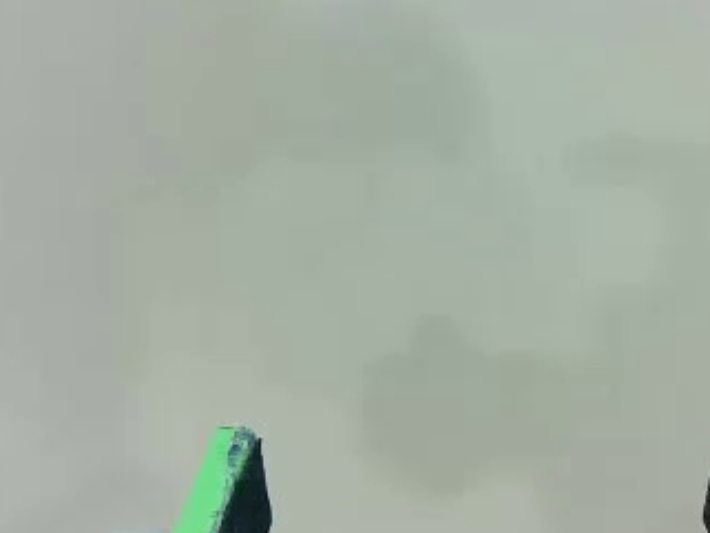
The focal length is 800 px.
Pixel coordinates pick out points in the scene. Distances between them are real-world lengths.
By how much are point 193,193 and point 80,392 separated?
75 millimetres

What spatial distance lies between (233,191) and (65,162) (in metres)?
0.059

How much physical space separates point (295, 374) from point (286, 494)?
3.9 centimetres

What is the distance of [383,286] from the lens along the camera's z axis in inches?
10.10

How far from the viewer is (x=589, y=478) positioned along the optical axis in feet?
0.836

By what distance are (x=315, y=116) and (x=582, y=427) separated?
136mm

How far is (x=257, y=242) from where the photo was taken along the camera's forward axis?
256 mm

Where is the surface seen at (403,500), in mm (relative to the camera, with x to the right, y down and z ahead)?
(14, 76, 252)

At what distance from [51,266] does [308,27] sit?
0.117m

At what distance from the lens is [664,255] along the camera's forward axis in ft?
0.854

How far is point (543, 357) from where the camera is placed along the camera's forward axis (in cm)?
25.7

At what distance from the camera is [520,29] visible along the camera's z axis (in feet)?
0.863

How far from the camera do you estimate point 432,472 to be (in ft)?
0.831

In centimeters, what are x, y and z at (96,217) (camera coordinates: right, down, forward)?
(-8.6, -1.5, 25.5)

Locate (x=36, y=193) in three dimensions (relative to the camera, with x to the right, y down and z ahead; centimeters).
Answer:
(-10.8, -2.3, 25.4)

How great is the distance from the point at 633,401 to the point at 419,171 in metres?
0.106

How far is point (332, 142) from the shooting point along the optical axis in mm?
259

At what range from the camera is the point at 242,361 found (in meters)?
0.254
